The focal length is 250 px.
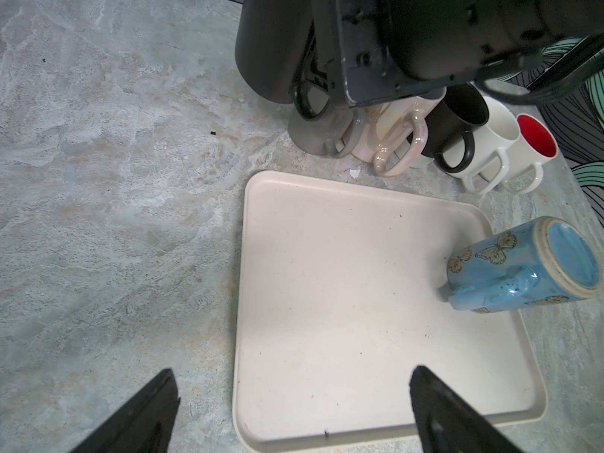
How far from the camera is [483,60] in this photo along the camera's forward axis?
0.10 m

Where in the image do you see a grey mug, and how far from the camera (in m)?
[307, 133], 0.341 m

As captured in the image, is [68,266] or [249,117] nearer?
[68,266]

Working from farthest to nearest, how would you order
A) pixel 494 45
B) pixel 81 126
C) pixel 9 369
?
pixel 81 126, pixel 9 369, pixel 494 45

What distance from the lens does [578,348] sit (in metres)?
0.38

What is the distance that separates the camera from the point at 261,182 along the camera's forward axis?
32.1 centimetres

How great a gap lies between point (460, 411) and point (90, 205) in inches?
12.64

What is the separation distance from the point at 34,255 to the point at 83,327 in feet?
0.26

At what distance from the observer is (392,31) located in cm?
11.2

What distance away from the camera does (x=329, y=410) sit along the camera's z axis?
0.807ft

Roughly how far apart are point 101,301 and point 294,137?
0.28m

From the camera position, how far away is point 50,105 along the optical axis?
0.28 m

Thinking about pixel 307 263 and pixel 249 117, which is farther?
pixel 249 117

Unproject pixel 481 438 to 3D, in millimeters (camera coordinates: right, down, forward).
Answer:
(43, 48, 61)

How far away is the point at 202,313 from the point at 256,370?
7.3 cm

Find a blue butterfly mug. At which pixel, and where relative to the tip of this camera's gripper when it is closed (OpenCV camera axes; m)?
[516,266], offset (0.232, -0.012, 0.184)

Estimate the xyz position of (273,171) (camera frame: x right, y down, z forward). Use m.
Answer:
(-0.036, -0.064, 0.320)

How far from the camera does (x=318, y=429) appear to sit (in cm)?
23.7

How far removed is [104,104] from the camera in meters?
0.30
